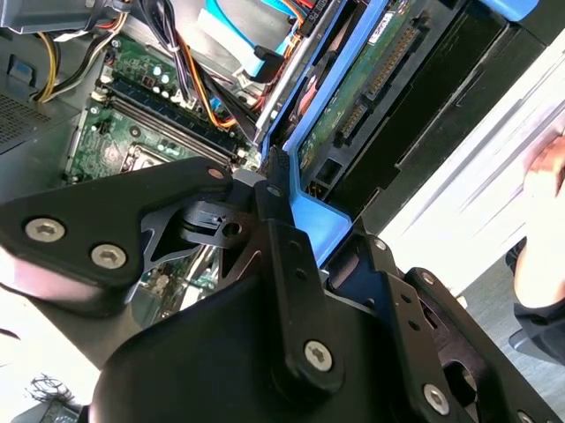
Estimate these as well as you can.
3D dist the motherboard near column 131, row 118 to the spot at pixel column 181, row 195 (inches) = 11.8
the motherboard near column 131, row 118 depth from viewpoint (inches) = 13.8
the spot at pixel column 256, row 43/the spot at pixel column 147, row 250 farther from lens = spot at pixel column 256, row 43
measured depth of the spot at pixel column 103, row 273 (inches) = 2.5
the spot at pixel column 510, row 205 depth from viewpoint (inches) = 16.4
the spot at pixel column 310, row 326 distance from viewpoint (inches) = 2.7
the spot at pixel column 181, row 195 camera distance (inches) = 3.6
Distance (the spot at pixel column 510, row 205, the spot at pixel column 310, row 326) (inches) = 17.3
